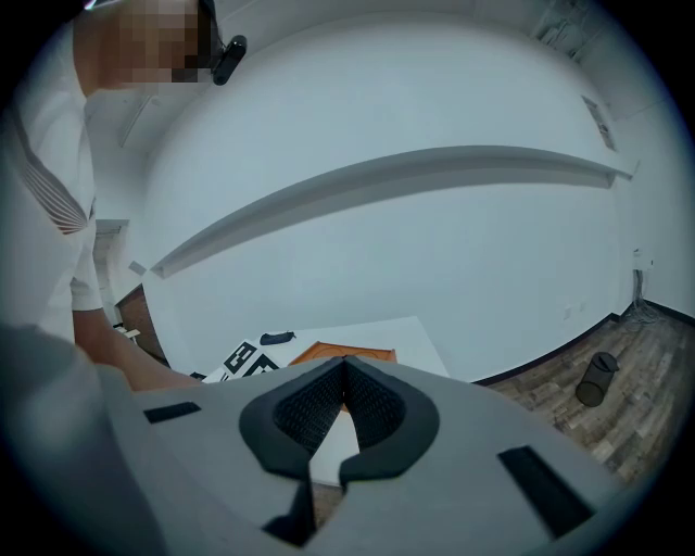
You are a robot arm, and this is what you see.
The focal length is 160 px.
**Could you estimate how far pixel (376,159) is from the camera? A rough figure will do.**
That's 63 centimeters.

**Could you estimate how far pixel (332,328) is from the camera? A rough figure will do.**
That's 76 centimeters.

**Could you estimate how far pixel (378,191) is from the camera? A rough figure will do.**
That's 80 centimeters.

**Could you estimate how far pixel (311,147) is from the camera? A rough figure will do.**
That's 68 centimeters.

